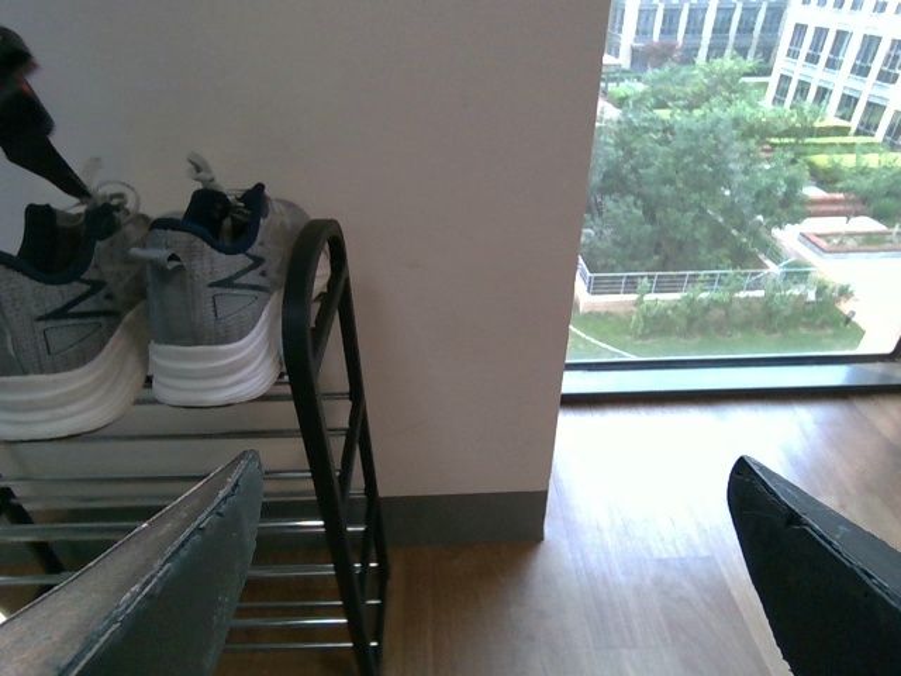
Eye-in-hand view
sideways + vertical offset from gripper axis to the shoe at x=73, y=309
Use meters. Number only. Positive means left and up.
+0.236, -0.080
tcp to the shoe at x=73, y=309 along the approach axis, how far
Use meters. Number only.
0.224
